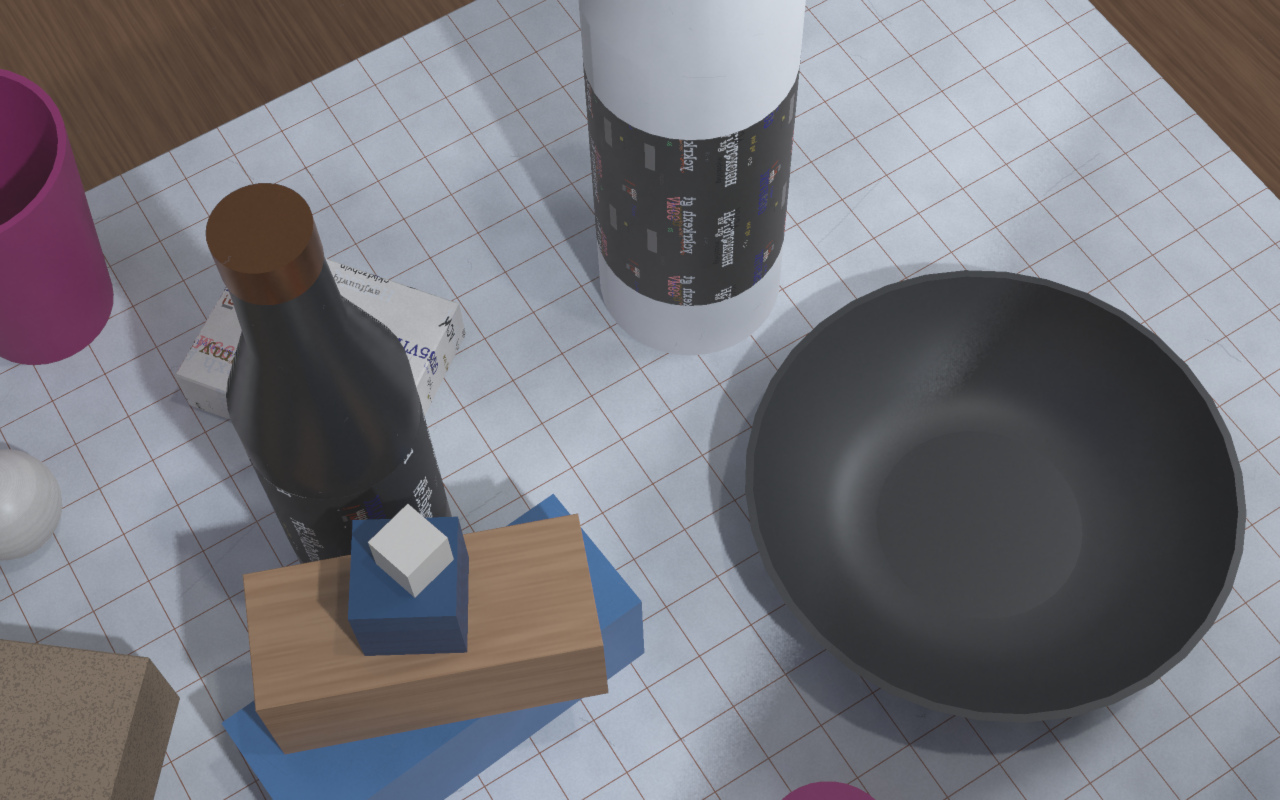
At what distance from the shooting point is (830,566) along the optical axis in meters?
0.69

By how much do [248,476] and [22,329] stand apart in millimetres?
106

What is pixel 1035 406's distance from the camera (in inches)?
28.49

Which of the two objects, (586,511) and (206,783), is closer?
(206,783)

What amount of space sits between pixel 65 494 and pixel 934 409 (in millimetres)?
349

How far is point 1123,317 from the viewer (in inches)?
27.67

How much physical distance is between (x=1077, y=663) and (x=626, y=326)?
0.23m

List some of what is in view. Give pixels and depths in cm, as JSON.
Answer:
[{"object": "block", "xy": [384, 695], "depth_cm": 58.3}, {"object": "bottle", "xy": [316, 381], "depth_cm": 54.8}]

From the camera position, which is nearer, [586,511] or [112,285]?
[586,511]

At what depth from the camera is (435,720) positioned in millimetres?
614

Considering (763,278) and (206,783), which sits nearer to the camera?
(206,783)

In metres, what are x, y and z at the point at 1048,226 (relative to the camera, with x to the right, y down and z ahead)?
(0.174, -0.074, 0.772)

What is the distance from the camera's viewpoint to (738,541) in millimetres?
707

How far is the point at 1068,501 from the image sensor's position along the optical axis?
708 millimetres

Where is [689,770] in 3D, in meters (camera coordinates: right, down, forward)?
(0.018, 0.136, 0.665)

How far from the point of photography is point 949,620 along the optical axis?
68.6 cm

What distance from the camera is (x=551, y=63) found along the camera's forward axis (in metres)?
0.82

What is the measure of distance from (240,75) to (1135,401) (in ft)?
4.16
